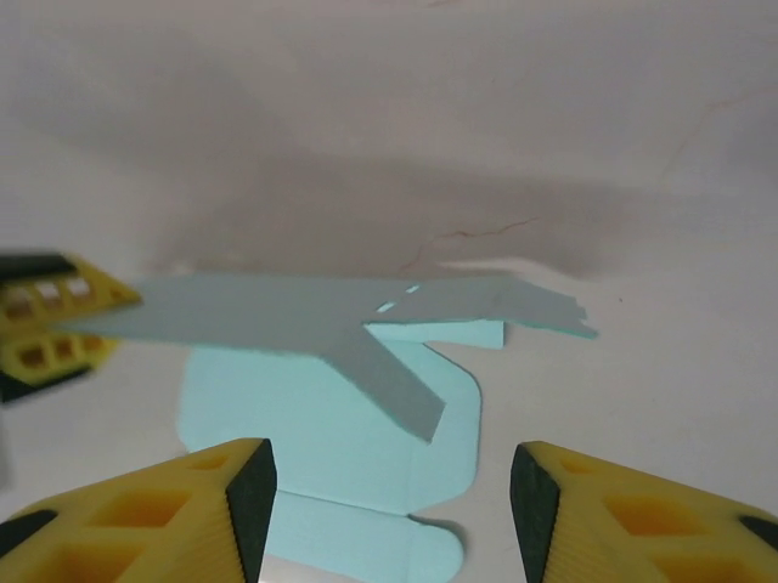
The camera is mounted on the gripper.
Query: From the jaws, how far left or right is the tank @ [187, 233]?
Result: no tank in view
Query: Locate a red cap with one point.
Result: not in the image
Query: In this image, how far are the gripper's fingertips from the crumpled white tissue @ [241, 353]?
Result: can't see any crumpled white tissue
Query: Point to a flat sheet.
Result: [304, 425]
